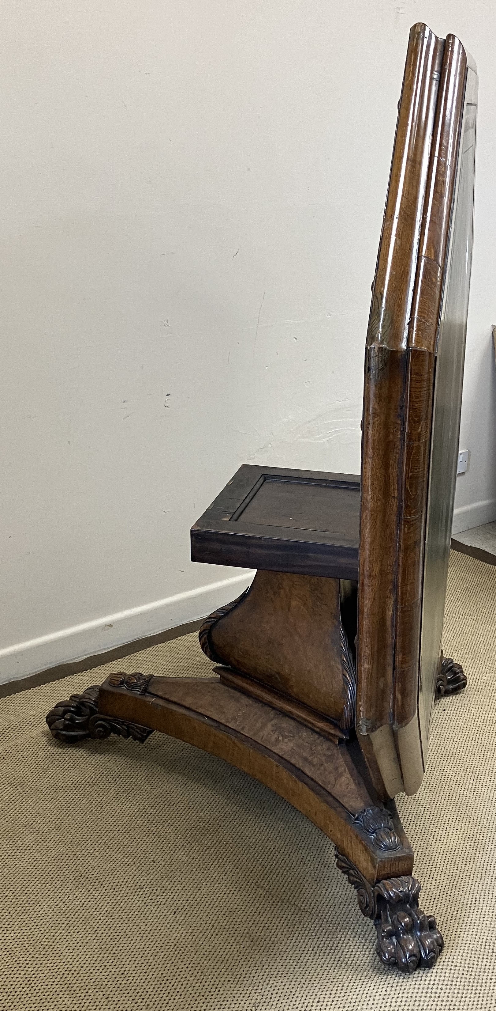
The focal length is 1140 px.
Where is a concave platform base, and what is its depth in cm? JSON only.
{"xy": [286, 774], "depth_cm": 174.9}
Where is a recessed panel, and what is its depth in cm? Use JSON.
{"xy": [304, 508], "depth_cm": 185.2}
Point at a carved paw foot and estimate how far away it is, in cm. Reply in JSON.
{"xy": [396, 919], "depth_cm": 159.7}
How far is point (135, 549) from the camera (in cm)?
242.4
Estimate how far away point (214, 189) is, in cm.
227.4
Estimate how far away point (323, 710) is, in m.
1.766
